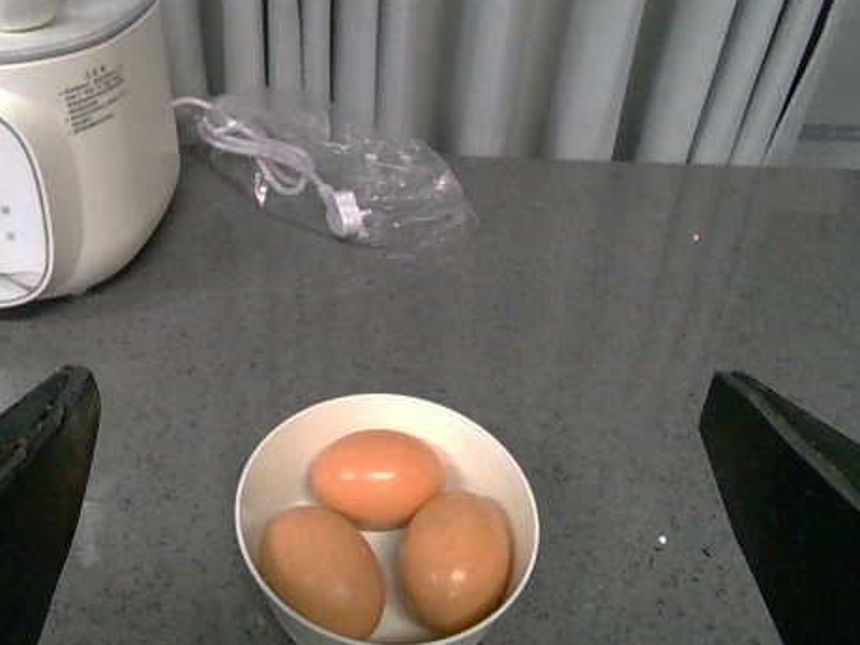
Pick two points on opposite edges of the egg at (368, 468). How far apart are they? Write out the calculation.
Physical size ≈ 4.3 cm
Edges: (339, 439), (412, 512)
Size in the image = sqrt((412 - 339)^2 + (512 - 439)^2) = 103 px
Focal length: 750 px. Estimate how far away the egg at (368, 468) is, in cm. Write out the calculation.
Depth = focal length * physical size / size in the image = 750 * 4.3 / 103 = 31.3 cm
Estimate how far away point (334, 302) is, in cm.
48.0
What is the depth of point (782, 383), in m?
0.421
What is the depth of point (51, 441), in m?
0.086
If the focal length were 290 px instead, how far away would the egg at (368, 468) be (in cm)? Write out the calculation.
Depth = focal length * physical size / size in the image = 290 * 4.3 / 103 = 12.1 cm
